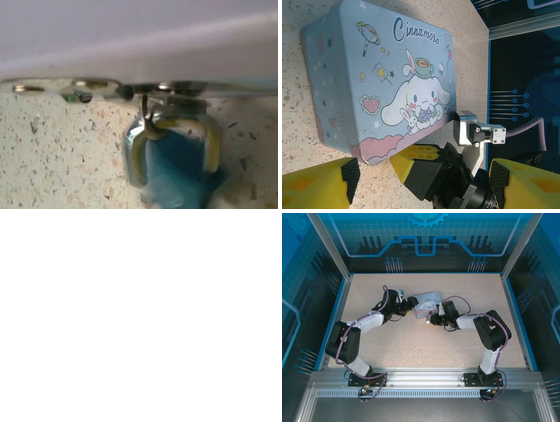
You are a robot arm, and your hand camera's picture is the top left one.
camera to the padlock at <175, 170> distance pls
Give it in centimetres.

10 cm

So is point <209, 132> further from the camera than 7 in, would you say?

no

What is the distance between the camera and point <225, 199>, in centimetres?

11 cm

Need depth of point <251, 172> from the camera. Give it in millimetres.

101 mm

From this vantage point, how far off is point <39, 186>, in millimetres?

183 mm

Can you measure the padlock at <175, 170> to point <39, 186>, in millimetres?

103 mm

